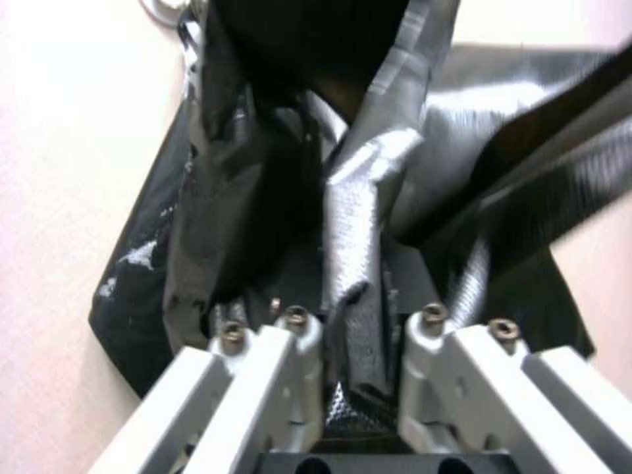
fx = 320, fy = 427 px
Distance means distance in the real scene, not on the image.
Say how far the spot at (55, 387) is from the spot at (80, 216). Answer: 75mm
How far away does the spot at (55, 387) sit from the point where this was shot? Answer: 180mm
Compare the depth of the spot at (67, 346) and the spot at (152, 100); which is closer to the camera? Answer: The spot at (67, 346)
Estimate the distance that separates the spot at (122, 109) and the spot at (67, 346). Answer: 115mm
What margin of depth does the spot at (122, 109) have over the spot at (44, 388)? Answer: 29mm
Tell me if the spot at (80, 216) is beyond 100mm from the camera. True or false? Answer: True
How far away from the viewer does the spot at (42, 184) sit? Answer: 186mm
